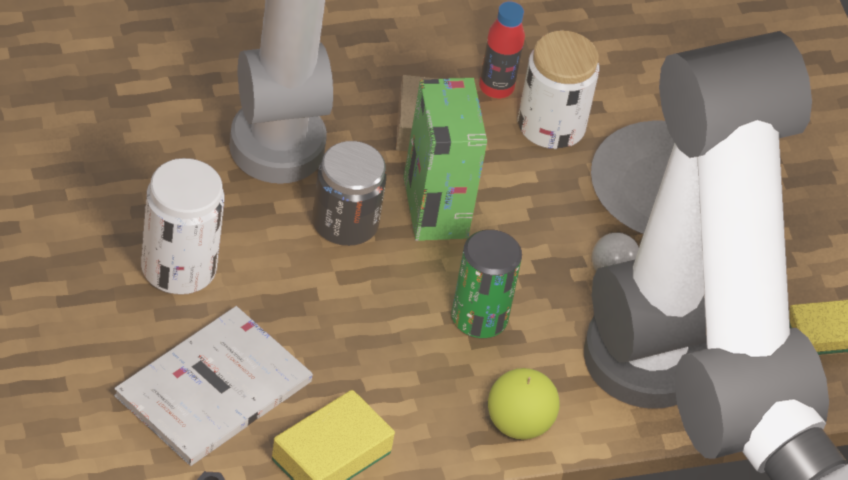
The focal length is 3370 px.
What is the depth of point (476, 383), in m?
3.79
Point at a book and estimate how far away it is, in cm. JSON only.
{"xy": [213, 385], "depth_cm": 372.4}
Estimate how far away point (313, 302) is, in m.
3.83
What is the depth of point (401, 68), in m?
4.09
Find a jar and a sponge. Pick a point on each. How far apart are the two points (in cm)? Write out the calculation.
Jar: at (349, 193), depth ≈ 382.1 cm
Sponge: at (334, 441), depth ≈ 366.0 cm
Offset across the image ≈ 27.2 cm
Depth offset = 382.1 - 366.0 = 16.1 cm
Straight-line distance = √(offset across the image² + depth offset²) = √(27.2² + 16.1²) = 31.6 cm
